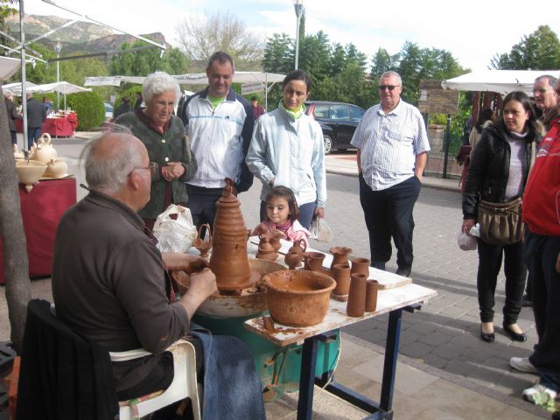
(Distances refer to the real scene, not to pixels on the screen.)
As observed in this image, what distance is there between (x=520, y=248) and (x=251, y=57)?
34.2 m

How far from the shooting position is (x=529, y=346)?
379cm

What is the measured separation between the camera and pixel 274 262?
9.15 ft

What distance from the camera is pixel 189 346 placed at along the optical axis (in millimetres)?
2076

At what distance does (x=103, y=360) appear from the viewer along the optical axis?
69.2 inches

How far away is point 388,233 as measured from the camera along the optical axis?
463 centimetres

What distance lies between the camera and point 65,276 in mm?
1808

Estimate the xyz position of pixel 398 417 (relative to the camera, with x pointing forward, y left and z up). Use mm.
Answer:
(2879, -644, -1128)

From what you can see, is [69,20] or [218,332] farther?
[69,20]

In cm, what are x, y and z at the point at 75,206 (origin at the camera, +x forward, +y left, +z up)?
(189, 73, 1)

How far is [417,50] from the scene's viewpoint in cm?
3362

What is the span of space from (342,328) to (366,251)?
2.30 m

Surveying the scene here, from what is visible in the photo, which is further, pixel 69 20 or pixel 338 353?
pixel 69 20

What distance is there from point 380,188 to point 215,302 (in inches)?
98.1

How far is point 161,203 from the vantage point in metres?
3.62

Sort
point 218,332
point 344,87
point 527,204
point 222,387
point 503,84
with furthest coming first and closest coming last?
point 344,87
point 503,84
point 527,204
point 218,332
point 222,387

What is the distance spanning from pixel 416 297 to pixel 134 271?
1370mm

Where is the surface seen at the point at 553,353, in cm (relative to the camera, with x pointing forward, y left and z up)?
(304, -157, -82)

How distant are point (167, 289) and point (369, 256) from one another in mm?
4219

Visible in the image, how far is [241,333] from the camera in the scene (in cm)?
250

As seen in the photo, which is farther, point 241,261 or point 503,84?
point 503,84

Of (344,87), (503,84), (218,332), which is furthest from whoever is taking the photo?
(344,87)

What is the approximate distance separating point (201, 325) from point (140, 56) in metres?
52.1
